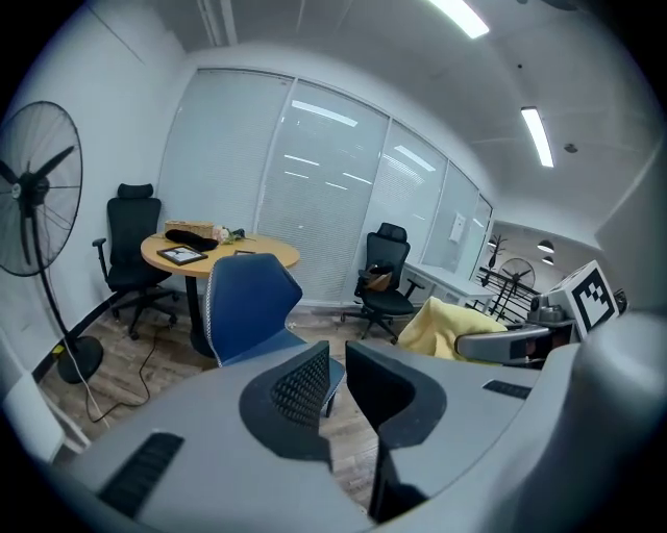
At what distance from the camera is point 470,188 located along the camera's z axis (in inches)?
77.74

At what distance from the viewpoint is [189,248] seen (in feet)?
1.97

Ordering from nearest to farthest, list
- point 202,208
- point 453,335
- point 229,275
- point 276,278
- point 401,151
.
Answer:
point 453,335 → point 229,275 → point 276,278 → point 202,208 → point 401,151

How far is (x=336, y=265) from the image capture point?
5.582 feet

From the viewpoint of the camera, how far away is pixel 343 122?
1.20 m

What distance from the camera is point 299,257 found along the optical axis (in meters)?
0.95

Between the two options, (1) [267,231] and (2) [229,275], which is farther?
(1) [267,231]

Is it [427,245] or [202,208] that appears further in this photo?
[427,245]

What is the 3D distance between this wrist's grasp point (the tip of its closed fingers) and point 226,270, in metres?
0.51

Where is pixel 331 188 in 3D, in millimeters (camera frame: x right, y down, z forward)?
(-20, -740, 1406)

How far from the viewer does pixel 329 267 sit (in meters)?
1.68

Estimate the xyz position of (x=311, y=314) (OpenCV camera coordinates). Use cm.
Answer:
(-24.4, 51.8, 161.8)

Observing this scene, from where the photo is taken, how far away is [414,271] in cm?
170.2

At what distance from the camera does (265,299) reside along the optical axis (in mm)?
594

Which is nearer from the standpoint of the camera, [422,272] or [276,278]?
[276,278]

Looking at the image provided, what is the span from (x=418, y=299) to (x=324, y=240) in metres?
1.80

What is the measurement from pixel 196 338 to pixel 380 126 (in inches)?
100.25

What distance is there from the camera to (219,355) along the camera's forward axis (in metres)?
0.44

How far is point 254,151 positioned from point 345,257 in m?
1.35

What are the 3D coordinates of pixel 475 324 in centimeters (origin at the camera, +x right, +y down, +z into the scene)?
(16.6, 6.8, 14.0)

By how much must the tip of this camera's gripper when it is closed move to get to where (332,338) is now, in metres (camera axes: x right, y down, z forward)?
(-0.017, 0.604, 1.233)

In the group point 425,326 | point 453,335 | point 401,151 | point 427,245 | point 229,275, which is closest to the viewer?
point 453,335

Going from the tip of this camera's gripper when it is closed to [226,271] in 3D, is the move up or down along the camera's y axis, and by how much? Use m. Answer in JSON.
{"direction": "up", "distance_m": 0.037}

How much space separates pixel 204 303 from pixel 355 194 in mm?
1519

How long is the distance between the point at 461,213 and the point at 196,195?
3.44 metres

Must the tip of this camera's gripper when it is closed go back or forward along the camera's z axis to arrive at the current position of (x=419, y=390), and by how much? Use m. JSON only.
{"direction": "back", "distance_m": 0.057}

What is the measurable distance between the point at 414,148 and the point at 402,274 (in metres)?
1.60
